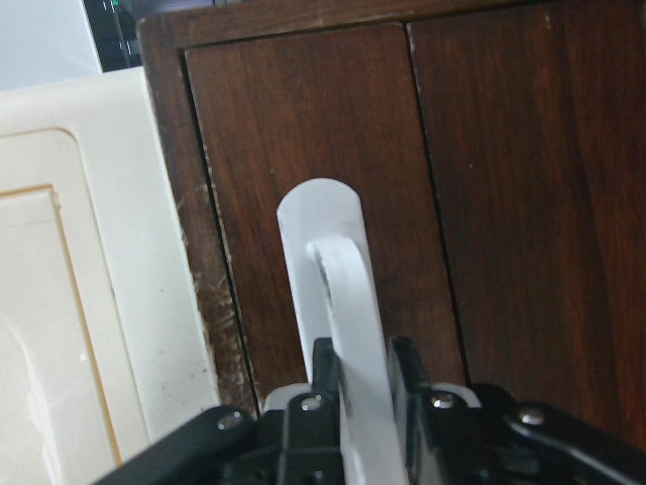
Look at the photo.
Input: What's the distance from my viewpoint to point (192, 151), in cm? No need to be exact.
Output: 16 centimeters
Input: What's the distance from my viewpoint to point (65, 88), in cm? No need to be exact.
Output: 17 centimeters
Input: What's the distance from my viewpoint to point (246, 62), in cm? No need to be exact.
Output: 16 centimeters
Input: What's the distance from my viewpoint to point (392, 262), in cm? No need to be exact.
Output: 18 centimeters
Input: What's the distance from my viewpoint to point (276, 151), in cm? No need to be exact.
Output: 17 centimeters
